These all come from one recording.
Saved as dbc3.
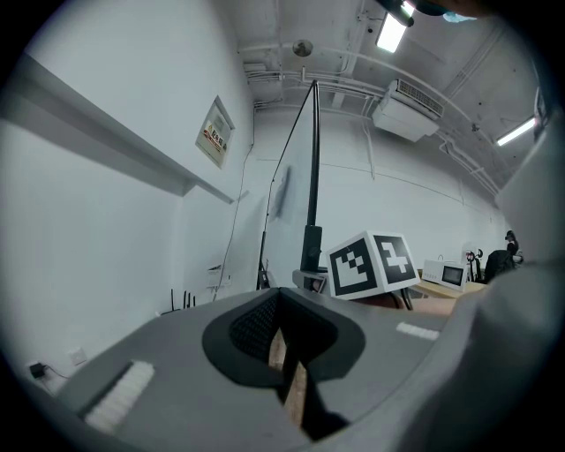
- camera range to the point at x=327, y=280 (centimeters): 15.7
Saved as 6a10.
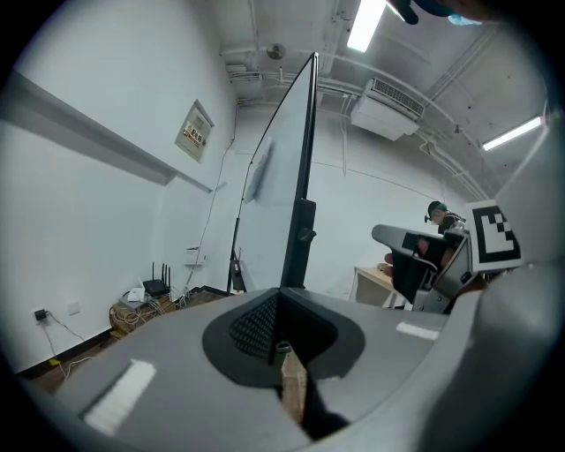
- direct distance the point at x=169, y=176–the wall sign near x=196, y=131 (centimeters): 56.6
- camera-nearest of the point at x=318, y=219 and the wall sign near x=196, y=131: wall sign near x=196, y=131
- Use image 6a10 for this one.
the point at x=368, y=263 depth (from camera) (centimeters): 178.5
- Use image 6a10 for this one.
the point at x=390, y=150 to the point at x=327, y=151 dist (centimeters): 129.9
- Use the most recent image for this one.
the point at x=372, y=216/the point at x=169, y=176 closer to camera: point at x=169, y=176
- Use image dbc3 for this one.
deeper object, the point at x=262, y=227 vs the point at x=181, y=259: point at x=262, y=227
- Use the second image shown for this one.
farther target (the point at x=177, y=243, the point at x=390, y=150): point at x=390, y=150
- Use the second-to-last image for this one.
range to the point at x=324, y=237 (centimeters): 158.3
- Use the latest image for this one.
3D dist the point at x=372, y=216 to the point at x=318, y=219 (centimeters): 88.9
